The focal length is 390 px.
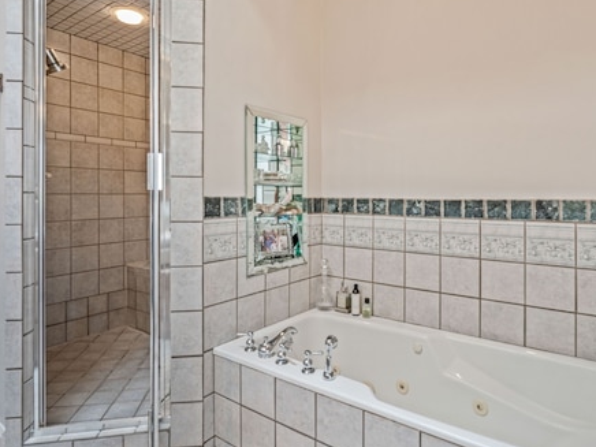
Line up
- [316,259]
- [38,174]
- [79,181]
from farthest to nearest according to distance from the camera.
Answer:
[316,259], [79,181], [38,174]

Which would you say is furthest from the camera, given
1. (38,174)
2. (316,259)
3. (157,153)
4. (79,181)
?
(316,259)

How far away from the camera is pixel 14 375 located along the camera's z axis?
1.69 m

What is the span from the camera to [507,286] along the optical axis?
1.79 m

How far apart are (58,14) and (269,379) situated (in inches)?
70.7

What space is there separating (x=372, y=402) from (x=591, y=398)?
93cm

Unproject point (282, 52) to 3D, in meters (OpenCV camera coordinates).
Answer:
(-0.08, -0.94, 2.10)

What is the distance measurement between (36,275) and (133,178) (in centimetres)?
59

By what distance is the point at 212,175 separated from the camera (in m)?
1.77

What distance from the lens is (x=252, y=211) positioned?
1.98m

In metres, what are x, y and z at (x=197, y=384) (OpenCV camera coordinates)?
(-0.43, 0.69, 1.76)

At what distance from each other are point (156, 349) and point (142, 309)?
0.56 metres

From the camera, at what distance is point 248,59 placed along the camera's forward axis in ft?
6.26

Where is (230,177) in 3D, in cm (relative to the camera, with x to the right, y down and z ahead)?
(-31, -22, 185)

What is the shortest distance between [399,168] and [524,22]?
89 cm

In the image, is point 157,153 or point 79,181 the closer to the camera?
point 157,153

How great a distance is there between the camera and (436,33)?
1929mm

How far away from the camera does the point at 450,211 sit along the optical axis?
1944 mm

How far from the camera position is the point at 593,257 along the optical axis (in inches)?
61.8

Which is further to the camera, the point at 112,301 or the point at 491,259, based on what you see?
the point at 112,301

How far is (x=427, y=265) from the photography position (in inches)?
79.9

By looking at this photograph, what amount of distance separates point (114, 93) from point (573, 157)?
7.17 feet

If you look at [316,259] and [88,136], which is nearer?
[88,136]
